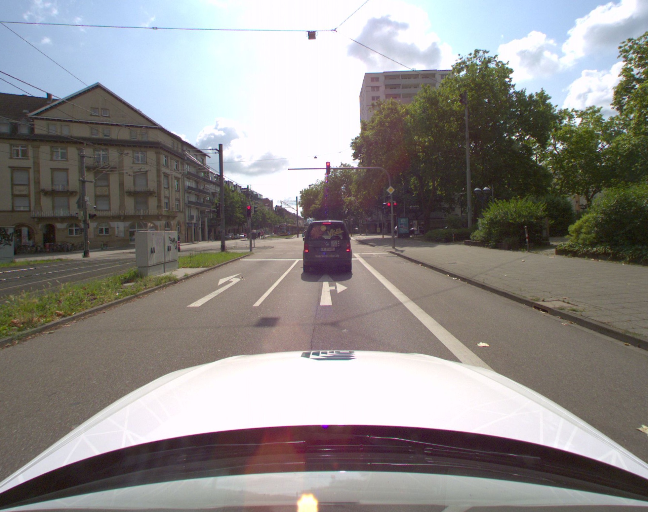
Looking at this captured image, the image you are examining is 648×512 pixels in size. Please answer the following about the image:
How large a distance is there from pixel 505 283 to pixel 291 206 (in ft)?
186

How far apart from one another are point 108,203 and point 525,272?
179 ft

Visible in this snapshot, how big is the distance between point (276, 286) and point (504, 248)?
1269 centimetres

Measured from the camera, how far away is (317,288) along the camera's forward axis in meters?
8.50

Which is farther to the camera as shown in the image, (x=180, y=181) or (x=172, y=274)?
(x=180, y=181)

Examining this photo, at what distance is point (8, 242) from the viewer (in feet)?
59.5

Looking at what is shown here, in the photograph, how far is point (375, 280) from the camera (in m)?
9.59

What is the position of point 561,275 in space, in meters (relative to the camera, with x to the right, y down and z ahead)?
(6.02, 0.48, 8.36)

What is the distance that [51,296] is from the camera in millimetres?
6906

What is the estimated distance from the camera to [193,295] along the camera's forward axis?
7860mm

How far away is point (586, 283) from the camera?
289 inches

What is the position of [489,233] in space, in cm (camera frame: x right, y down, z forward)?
(902, -125, 1780)

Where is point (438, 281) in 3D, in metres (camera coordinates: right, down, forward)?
(3.17, 0.68, 9.15)

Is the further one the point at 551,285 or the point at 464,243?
the point at 464,243

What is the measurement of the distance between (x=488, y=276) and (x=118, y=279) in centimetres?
1040

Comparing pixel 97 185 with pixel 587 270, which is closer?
pixel 587 270

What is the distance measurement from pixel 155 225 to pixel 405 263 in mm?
47687

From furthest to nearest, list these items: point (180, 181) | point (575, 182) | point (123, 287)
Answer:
point (180, 181), point (575, 182), point (123, 287)

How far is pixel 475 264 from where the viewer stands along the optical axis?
11552 mm

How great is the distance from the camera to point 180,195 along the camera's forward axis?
58081 mm

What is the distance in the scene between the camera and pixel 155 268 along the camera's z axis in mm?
10585

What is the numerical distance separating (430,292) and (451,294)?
0.45 meters

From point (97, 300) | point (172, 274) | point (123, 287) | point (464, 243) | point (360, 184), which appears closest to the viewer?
point (97, 300)
